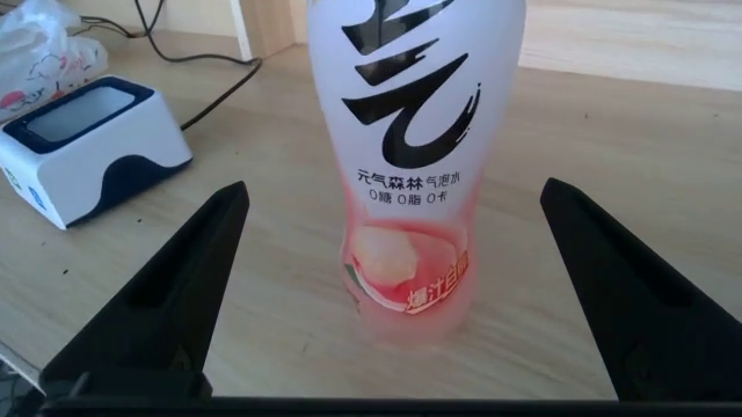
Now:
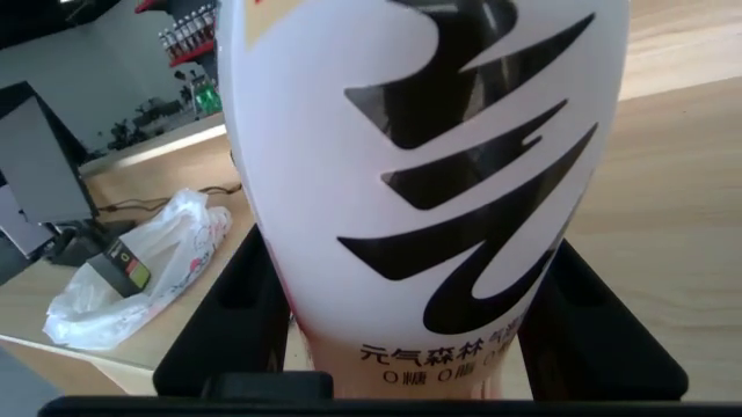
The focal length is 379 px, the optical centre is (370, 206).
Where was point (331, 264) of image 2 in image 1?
moved
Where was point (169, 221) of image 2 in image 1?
[12, 35]
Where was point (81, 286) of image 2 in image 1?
out of view
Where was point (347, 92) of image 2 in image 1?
moved
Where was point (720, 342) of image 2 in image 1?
out of view
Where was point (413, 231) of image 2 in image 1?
moved
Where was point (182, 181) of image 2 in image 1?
[75, 0]
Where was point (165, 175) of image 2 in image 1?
out of view
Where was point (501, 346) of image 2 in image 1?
on the gripper
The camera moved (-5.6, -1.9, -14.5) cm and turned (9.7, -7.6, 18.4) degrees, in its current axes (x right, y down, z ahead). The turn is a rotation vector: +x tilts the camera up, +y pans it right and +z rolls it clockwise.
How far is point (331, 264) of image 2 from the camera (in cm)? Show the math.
Match in image 1: it moved, so can't triangulate
Estimated depth ≈ 6.8 cm
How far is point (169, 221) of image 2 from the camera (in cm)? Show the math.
Match in image 1: (12, 35)
Lens distortion: small
Corrected for the turn = (12, 35) rotated by (-9.7, 7.6, -18.4) degrees = (86, 215)
Parallax in x = 86 − 169 = -83 px
Pixels from centre = 86 − 370 = -284 px
Depth = (focal length × move right − pixels from centre × move ahead) / parallax = (379 × (-5.6) − (-284) × (-14.5)) / (-83) = (-2122.4 − 4118) / (-83) = -6240.4 / (-83) = 75.2 cm
